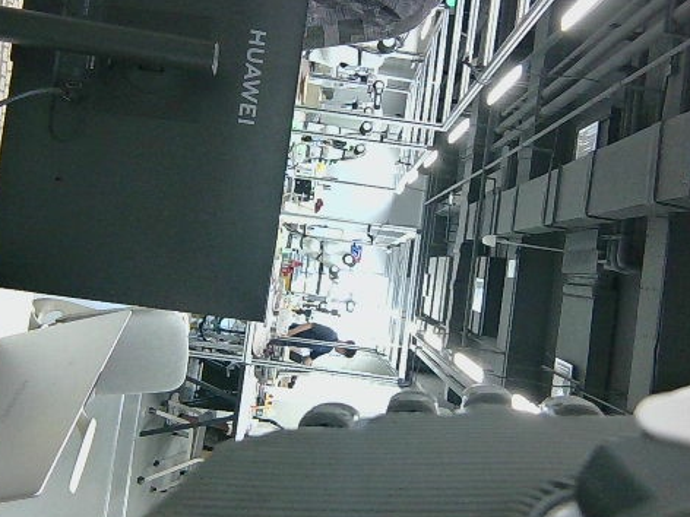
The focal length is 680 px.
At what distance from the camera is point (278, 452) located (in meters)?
0.105

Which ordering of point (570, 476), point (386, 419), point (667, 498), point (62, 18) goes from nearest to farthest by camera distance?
1. point (667, 498)
2. point (570, 476)
3. point (386, 419)
4. point (62, 18)

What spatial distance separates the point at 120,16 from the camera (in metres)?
0.739

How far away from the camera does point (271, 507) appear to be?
92 mm

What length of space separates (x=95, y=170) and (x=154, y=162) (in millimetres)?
65

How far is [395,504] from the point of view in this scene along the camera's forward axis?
0.092 m

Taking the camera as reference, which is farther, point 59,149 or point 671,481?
point 59,149

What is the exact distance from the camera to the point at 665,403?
9.3 centimetres

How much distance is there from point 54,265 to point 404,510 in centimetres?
73.6

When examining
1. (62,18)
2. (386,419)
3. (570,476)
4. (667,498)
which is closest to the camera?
(667,498)

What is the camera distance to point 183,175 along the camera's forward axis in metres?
0.736

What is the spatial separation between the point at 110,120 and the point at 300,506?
2.349ft

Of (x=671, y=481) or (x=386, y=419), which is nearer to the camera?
(x=671, y=481)

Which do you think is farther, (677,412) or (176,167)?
(176,167)

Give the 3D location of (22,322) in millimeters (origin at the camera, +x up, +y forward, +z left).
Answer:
(-95, 1026, 483)

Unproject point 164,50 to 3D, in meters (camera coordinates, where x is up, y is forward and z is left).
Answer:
(0.211, 0.682, 0.183)

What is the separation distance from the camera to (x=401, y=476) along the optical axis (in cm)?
9.8

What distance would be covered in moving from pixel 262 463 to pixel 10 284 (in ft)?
2.437

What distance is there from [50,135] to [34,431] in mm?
353

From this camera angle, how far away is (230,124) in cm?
73.3

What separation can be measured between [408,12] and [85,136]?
0.703 meters

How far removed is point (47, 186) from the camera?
744 millimetres

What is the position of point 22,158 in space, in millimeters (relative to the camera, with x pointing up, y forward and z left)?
(110, 745, 354)
